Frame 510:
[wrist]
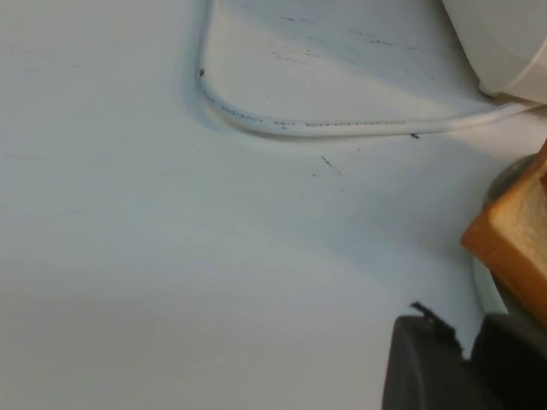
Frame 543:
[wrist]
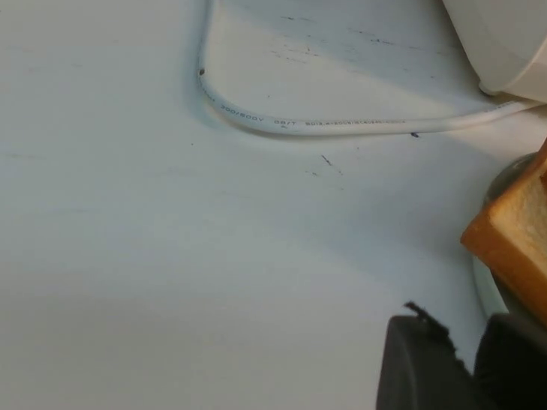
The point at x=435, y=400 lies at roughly 0.093 m from the camera.
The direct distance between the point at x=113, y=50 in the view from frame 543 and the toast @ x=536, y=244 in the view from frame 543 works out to 0.201 m.
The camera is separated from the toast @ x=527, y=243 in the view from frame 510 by 0.243 m.
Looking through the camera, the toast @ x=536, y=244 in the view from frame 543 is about 0.243 m away.
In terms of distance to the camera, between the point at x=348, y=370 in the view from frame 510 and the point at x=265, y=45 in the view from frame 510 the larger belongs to the point at x=265, y=45 in the view from frame 510.
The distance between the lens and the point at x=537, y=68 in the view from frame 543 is 0.358 m.
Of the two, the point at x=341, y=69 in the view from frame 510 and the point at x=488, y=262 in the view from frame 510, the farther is the point at x=341, y=69 in the view from frame 510.
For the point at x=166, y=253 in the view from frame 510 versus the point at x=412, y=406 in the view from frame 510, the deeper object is the point at x=166, y=253 in the view from frame 510.
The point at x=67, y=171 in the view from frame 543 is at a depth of 0.254 m.
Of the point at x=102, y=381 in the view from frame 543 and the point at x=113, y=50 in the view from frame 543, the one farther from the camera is the point at x=113, y=50 in the view from frame 543.
